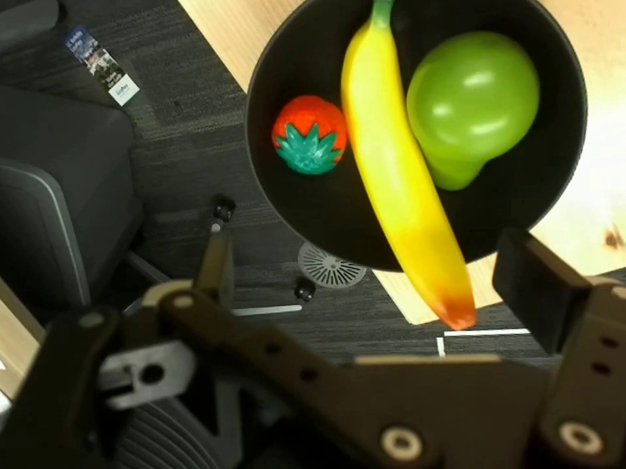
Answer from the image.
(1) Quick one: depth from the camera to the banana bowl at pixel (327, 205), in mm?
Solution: 316
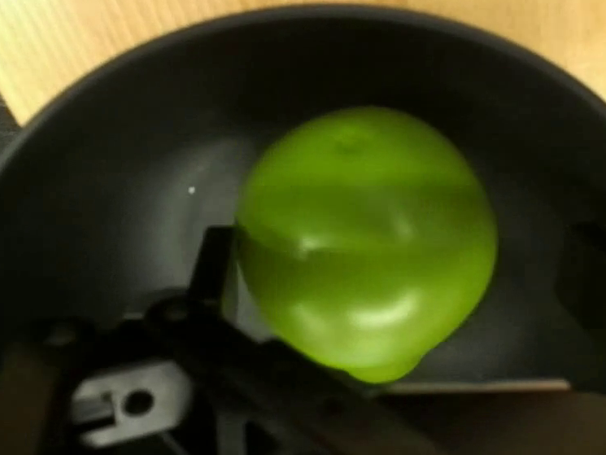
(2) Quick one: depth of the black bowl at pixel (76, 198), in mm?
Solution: 160
